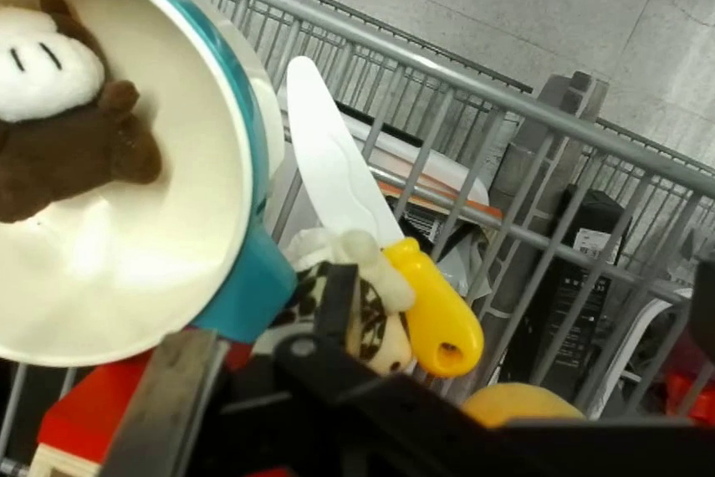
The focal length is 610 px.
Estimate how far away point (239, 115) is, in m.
0.17
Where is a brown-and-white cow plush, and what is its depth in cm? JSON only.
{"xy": [48, 107], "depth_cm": 19.2}
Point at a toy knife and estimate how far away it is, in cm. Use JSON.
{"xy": [335, 158], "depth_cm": 22.8}
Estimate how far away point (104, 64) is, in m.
0.22
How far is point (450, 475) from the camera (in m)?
0.08
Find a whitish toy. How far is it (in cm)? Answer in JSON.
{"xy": [382, 275], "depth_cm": 21.6}
